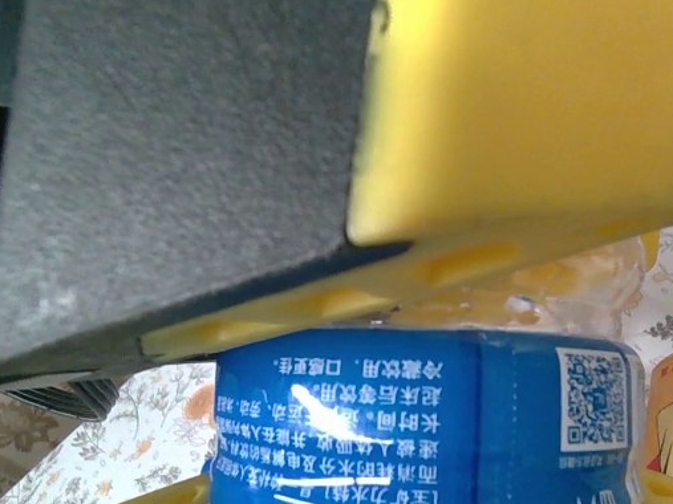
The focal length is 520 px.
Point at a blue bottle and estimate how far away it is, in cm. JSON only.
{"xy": [420, 486], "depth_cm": 5.2}
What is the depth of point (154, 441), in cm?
49.5
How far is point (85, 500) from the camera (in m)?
0.48
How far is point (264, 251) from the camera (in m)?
0.04
